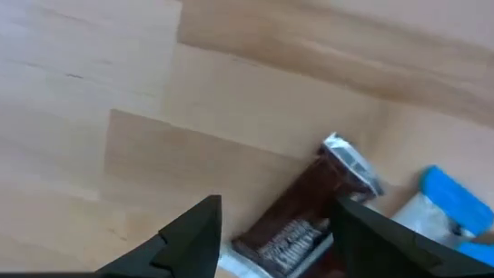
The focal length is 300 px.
Given the brown bar @ (296, 228) and the blue packet @ (455, 206), the closer one to the gripper is the brown bar.
